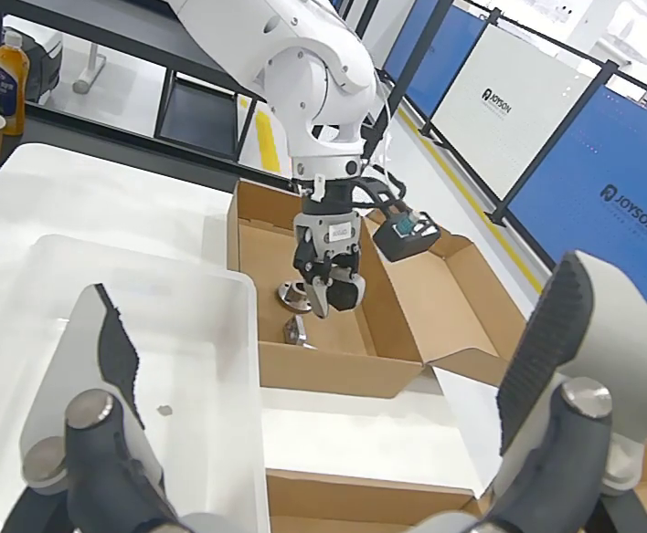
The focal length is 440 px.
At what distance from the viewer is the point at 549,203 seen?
2359 millimetres

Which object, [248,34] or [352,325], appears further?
[352,325]

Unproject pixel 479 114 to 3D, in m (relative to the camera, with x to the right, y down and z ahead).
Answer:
(0.982, -0.953, 2.636)

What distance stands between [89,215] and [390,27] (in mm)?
3247

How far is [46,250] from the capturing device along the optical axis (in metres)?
0.412

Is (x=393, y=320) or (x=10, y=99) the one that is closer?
(x=393, y=320)

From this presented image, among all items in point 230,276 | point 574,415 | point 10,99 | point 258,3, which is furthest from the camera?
point 10,99

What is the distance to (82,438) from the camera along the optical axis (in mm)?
76

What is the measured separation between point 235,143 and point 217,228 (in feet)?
2.965

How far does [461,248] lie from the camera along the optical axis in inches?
30.75

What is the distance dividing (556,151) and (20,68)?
7.937 ft

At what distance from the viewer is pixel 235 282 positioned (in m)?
0.450

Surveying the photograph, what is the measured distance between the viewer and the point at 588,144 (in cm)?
215.2

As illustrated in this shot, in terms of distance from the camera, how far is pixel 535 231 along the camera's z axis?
2442 millimetres

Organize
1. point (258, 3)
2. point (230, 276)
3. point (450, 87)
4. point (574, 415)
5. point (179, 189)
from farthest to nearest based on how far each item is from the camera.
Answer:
point (450, 87) > point (179, 189) > point (230, 276) > point (258, 3) > point (574, 415)

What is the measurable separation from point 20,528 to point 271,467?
0.356 m

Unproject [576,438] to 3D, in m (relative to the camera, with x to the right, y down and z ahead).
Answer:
(0.041, 0.028, 0.070)

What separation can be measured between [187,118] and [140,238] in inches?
41.15

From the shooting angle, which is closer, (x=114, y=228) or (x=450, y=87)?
(x=114, y=228)

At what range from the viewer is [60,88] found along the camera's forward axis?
4.468 ft

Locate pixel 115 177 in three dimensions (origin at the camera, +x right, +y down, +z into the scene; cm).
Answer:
(-27.4, -11.7, 58.8)

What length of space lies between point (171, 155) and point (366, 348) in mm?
664

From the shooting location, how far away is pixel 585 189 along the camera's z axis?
2.163m
